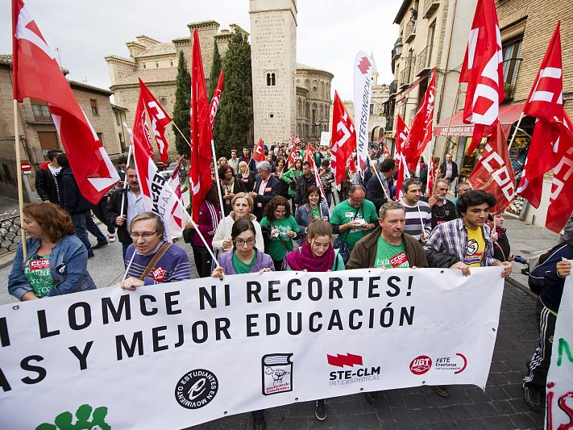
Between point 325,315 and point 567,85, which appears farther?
point 567,85

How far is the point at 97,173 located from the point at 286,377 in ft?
8.53

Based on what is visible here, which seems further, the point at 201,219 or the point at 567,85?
the point at 567,85

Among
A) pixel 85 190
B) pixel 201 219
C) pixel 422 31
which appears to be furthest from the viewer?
pixel 422 31

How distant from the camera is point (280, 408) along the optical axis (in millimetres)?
2731

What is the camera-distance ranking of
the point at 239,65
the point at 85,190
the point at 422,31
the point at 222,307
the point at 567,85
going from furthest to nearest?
the point at 239,65 → the point at 422,31 → the point at 567,85 → the point at 85,190 → the point at 222,307

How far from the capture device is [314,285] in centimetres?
228

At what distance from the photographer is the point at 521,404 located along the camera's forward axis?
269cm

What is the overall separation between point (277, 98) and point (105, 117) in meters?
16.6

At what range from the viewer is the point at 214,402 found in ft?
7.57

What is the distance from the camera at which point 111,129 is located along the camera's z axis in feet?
92.2

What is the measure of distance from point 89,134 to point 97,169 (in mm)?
332

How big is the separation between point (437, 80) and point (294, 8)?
2452 cm

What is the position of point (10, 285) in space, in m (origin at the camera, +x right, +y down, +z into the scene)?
(-2.32, 0.60, 2.50)

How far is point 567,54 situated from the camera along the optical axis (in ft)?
24.8

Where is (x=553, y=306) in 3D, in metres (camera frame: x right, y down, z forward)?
(2.26, 0.77, 2.40)

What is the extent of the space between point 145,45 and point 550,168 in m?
62.8

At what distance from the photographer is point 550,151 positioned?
351cm

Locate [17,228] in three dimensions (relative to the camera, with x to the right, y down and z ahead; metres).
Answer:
(-6.46, 0.33, 7.13)

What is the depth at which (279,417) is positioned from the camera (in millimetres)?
2643

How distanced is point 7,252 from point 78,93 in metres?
23.2

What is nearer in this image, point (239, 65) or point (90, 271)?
point (90, 271)

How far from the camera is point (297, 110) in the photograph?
48.1 metres
